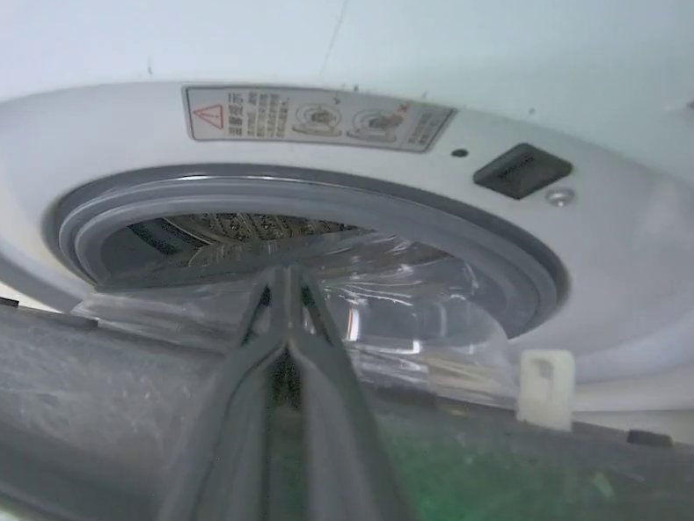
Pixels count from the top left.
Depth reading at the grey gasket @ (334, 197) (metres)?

Around 0.170 meters.

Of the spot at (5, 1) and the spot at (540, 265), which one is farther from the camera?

The spot at (540, 265).

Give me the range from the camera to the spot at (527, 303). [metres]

Around 0.218 meters.

